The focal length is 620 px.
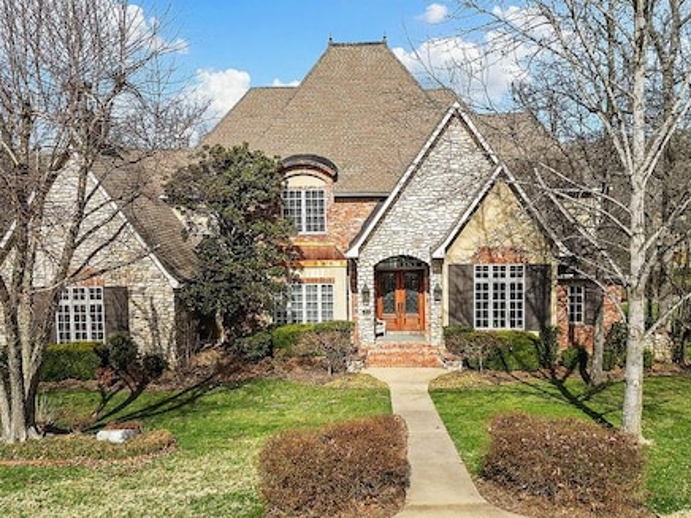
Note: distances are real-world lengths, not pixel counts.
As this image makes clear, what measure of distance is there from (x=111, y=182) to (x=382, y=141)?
32.4 feet

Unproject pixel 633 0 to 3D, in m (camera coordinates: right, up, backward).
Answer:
(4.74, 4.26, -10.17)

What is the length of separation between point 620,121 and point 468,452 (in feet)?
20.7

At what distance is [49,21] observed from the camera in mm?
11268

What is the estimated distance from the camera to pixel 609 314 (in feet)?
66.3

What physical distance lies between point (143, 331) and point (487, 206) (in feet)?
37.7

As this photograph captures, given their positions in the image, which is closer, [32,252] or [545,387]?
[32,252]

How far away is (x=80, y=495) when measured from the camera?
9.65m

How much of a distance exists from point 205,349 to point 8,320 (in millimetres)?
9429

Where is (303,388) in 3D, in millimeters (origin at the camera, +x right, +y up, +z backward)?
(-1148, -3553, -16884)

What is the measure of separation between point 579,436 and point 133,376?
13592mm

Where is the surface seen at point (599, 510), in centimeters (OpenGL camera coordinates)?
(341, -338, -830)

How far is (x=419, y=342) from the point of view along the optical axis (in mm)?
19976

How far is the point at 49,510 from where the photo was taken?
906 cm

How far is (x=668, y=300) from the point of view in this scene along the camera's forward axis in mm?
18288

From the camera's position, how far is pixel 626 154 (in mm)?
10541

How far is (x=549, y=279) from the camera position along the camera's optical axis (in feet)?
62.5

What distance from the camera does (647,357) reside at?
1748 centimetres

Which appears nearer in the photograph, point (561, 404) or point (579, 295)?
point (561, 404)

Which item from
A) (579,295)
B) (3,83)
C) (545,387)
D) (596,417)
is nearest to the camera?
(3,83)

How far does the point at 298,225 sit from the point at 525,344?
909cm

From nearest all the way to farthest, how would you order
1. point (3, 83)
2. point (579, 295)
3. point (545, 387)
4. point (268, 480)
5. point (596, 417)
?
1. point (268, 480)
2. point (3, 83)
3. point (596, 417)
4. point (545, 387)
5. point (579, 295)

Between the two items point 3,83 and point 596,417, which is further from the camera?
point 596,417
